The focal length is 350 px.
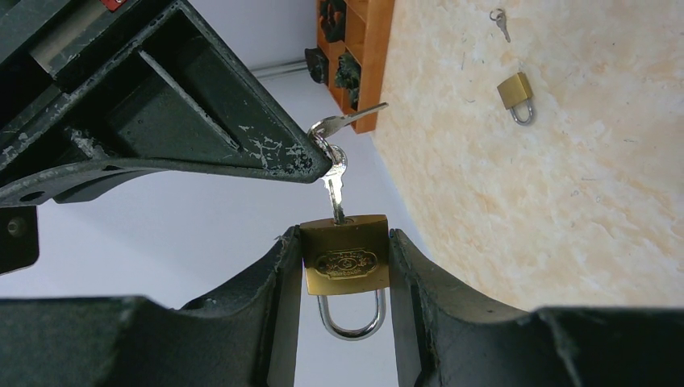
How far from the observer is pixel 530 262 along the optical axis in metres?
0.47

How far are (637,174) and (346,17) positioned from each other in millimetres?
556

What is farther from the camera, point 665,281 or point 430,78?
point 430,78

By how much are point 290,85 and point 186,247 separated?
48.9cm

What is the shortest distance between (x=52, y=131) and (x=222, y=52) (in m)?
0.07

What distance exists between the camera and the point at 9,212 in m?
0.16

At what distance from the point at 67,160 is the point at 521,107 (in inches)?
16.81

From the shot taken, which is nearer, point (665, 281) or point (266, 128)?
point (266, 128)

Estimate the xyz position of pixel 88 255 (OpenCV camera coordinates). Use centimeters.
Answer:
(-51.1, 12.1, 67.9)

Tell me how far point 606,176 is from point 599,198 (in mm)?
25

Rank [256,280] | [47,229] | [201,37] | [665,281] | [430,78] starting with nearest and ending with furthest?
[256,280] → [201,37] → [665,281] → [430,78] → [47,229]

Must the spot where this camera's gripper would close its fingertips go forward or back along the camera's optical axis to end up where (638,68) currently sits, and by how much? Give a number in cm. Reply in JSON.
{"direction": "forward", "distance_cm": 13.9}

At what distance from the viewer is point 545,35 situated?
0.36 m

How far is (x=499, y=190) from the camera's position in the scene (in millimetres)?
487

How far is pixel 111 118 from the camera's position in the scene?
13.2 centimetres

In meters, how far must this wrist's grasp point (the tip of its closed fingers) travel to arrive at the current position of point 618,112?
0.31

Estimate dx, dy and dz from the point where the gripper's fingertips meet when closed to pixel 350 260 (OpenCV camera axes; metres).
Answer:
(0.001, 0.008, -0.009)

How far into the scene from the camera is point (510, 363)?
0.143ft

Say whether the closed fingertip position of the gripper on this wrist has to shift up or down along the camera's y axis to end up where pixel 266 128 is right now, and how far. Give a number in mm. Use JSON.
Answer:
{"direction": "up", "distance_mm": 44}

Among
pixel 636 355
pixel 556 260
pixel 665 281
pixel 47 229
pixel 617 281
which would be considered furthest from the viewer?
pixel 47 229

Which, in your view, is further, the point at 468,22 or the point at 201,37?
the point at 468,22

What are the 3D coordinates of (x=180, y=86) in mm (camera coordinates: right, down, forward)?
(-62, -39, 127)

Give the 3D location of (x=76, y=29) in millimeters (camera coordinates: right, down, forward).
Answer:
(-86, -52, 109)

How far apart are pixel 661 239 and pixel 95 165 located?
41.9cm

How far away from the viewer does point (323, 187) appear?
0.82 meters

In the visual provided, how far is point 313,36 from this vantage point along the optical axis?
0.91 meters

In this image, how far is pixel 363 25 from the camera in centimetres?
69.2
